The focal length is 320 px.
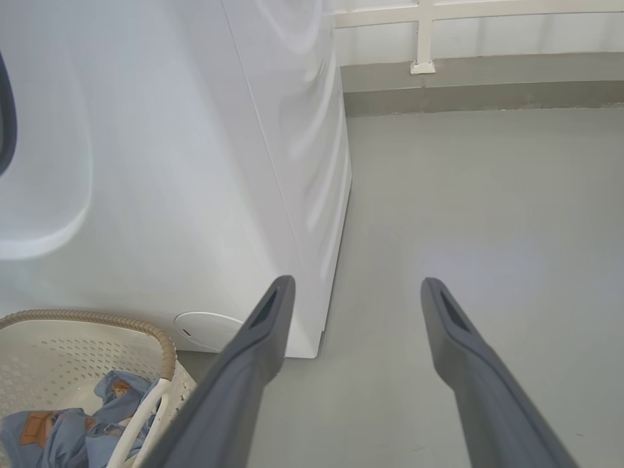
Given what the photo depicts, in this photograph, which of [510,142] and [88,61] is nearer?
[88,61]

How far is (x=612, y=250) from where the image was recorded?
44.8 centimetres

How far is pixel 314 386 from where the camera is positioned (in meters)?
0.40

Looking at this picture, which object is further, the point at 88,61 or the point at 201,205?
the point at 201,205

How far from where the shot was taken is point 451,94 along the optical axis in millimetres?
820

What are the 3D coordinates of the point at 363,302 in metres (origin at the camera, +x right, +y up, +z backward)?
(0.076, -0.101, -0.474)

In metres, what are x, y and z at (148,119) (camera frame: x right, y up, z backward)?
(-0.093, 0.066, -0.194)

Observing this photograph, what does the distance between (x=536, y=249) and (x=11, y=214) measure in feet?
2.15

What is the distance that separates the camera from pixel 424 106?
2.803 ft

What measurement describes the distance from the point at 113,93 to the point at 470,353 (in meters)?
0.21

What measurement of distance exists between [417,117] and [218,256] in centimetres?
78.2

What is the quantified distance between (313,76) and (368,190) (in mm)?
327

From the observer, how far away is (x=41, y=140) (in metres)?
0.24

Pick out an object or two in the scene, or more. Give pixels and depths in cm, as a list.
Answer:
- low grey ledge (550, 84): 75.0 cm
- round white service cap (204, 328): 38.4 cm

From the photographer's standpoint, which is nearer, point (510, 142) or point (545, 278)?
point (545, 278)

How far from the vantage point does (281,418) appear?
383 mm

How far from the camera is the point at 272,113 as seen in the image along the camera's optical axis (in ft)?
0.86

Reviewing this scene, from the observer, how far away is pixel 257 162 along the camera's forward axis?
0.786ft
